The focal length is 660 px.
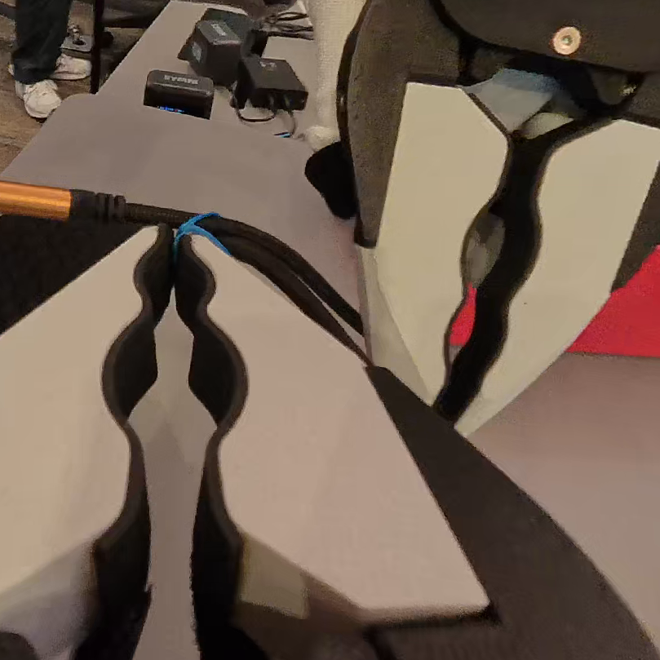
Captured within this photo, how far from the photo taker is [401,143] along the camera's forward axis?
16.5 cm

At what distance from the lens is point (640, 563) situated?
0.397 meters

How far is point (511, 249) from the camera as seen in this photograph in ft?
0.621

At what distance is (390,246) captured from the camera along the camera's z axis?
0.170 meters

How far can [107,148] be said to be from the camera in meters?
0.553

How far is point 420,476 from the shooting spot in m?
0.083

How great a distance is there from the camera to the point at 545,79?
18.1cm

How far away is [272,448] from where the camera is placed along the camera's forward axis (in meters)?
0.082

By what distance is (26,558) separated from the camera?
6.3 cm
